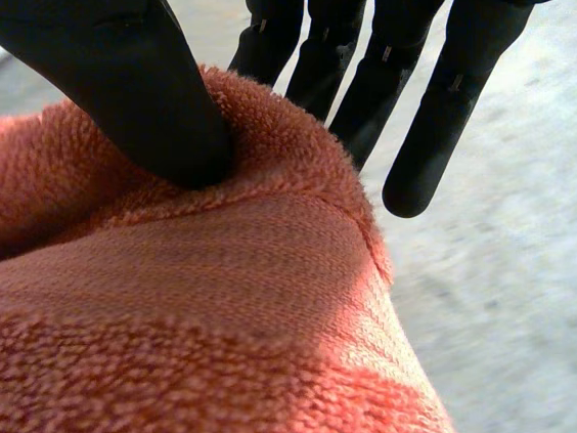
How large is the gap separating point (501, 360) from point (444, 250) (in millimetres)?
159

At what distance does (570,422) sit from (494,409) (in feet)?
0.284

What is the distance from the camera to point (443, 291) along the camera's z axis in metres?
0.568

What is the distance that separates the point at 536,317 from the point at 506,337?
50 millimetres

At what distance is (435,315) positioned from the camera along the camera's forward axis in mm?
558

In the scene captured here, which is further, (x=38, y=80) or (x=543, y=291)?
(x=38, y=80)

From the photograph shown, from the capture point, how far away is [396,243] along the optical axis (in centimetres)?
59.6

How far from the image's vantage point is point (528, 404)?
1.683 feet

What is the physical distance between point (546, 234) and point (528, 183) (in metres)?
0.081

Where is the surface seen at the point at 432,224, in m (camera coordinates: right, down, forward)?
(0.213, 0.012, 0.601)

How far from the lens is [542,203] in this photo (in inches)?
23.45

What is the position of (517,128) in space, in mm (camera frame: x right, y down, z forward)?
(365, -141, 639)

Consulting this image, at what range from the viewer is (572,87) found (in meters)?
0.655

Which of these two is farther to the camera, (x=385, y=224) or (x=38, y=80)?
(x=38, y=80)

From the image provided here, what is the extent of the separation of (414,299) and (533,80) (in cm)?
42.5

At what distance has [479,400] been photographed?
0.519 m

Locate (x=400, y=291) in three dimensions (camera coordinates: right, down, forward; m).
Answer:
(0.158, 0.105, 0.573)

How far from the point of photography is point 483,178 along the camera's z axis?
61.7 centimetres

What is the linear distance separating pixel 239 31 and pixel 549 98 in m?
0.556

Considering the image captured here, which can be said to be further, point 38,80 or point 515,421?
point 38,80

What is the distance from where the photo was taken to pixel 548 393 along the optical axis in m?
0.515
